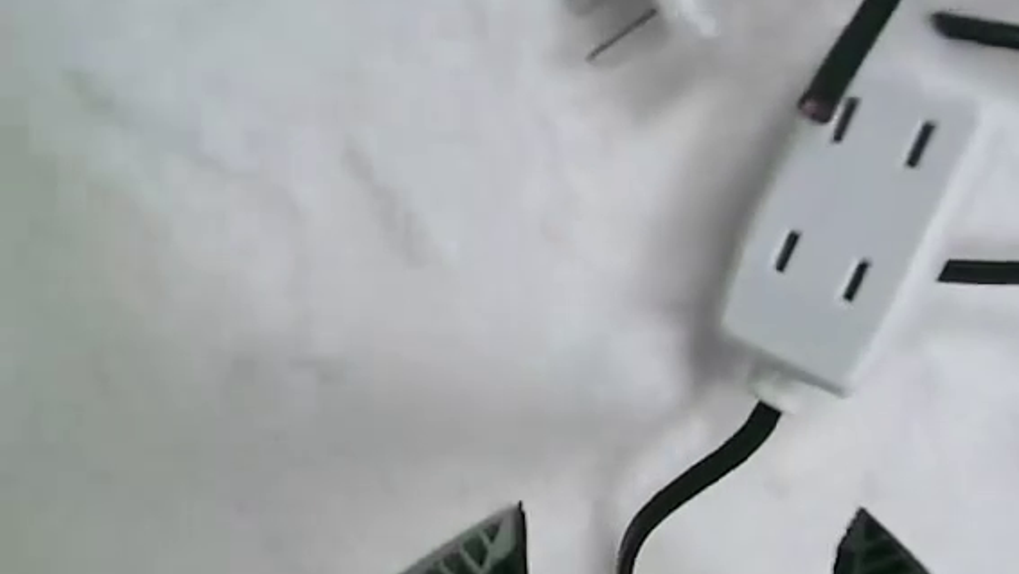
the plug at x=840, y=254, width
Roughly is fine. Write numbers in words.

Three centimetres.

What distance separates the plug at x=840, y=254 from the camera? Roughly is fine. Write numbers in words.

Thirteen centimetres.

